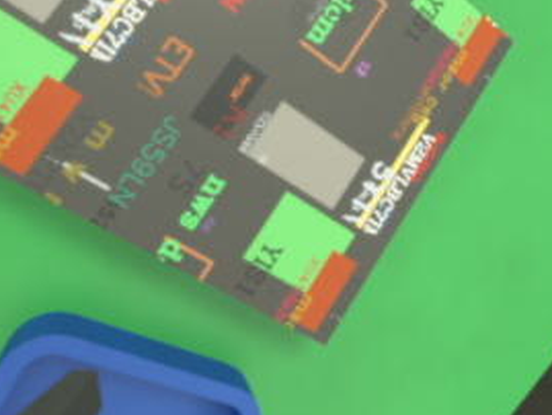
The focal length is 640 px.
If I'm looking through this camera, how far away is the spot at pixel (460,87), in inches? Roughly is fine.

approx. 9 in

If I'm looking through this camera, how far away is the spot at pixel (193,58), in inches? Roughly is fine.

approx. 8 in

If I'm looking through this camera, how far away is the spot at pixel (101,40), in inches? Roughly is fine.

approx. 7 in

